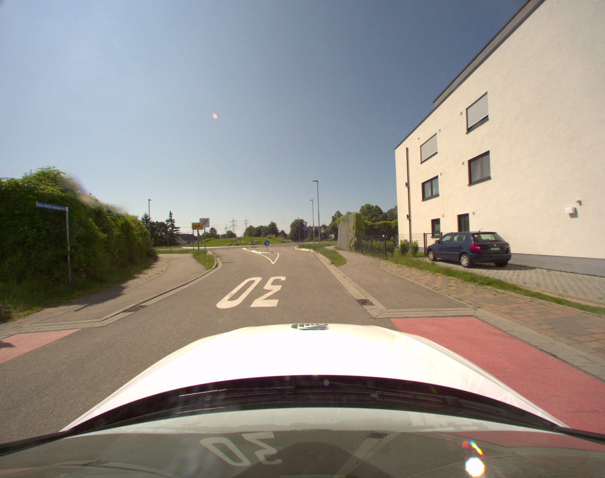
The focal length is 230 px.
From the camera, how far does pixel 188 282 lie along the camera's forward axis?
875 centimetres

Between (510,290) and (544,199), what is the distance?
555 centimetres

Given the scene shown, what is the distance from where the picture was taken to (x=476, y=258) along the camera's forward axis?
29.2ft

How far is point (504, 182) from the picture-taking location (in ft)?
33.6

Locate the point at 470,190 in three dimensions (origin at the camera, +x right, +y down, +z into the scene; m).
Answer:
(8.91, -2.52, 12.33)

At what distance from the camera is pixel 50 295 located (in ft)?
22.3

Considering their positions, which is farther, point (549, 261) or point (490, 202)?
point (490, 202)

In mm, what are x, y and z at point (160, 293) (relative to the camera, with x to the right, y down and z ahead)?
(-4585, 1720, 7107)

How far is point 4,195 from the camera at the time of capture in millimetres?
7147

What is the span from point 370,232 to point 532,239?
106 ft

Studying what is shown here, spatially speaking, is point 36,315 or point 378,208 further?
point 378,208

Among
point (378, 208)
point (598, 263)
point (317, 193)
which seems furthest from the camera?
point (378, 208)

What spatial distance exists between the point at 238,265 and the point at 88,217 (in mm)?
7007

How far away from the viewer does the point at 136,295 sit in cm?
696

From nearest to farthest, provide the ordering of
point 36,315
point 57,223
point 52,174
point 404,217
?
1. point 36,315
2. point 57,223
3. point 52,174
4. point 404,217

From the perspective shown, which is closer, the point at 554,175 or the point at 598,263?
the point at 598,263

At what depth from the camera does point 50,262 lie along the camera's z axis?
25.1 feet

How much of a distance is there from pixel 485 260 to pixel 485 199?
13.8ft

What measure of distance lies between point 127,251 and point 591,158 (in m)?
22.3

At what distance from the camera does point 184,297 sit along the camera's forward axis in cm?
643

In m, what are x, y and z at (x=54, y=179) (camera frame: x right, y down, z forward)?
(-9.10, -2.06, 8.16)

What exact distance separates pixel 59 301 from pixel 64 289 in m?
0.88

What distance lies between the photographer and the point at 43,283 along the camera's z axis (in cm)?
722
